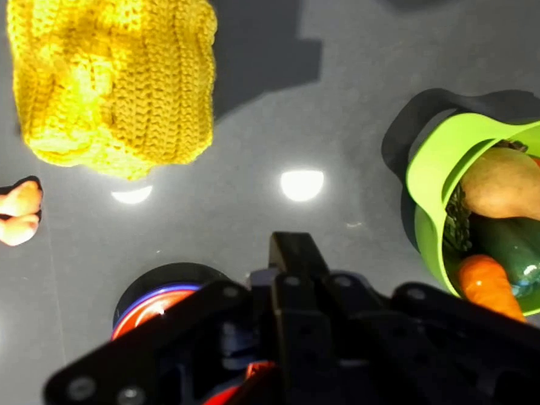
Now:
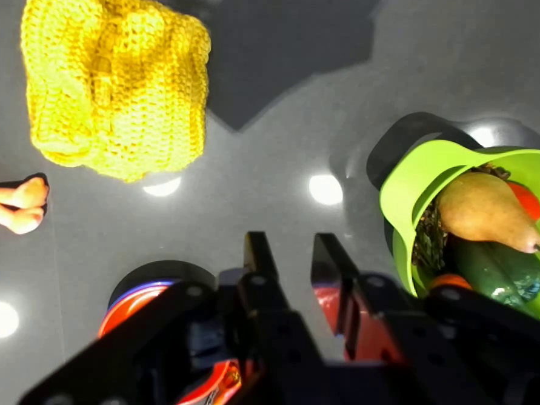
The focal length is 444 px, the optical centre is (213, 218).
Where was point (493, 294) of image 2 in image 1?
[523, 273]
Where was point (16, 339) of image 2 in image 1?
[13, 363]
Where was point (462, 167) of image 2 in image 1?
[491, 140]
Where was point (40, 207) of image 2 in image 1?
[35, 213]
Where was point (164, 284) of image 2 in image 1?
[177, 289]
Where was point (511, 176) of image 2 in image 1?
[528, 150]
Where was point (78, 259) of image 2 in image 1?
[79, 269]
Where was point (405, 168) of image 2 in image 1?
[433, 145]
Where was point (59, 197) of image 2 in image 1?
[54, 202]
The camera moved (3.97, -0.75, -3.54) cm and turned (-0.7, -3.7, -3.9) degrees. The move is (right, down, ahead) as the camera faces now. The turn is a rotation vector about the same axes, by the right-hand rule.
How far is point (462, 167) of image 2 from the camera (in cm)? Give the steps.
Same point in image 1: (491, 140)
Lens distortion: small
With the camera's turn undone = (491, 140) rotated by (0.7, 3.7, 3.9) degrees = (538, 152)
Parallax in x = 538 - 462 = 76 px
Pixels from centre = 538 - 213 = 325 px
Depth = (focal length · move right - pixels from centre · move ahead) / parallax = (444 · 3.97 - 325 · (-3.54)) / 76 = (1762.68 - (-1150.5)) / 76 = 2913.18 / 76 = 38.3 cm
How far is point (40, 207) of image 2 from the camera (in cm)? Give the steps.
Same point in image 1: (35, 213)
Lens distortion: small
With the camera's turn undone = (35, 213) rotated by (0.7, 3.7, 3.9) degrees = (68, 197)
Parallax in x = 68 - 40 = 28 px
Pixels from centre = 68 - 213 = -145 px
Depth = (focal length · move right - pixels from centre · move ahead) / parallax = (444 · 3.97 - (-145) · (-3.54)) / 28 = (1762.68 - 513.3) / 28 = 1249.38 / 28 = 44.6 cm
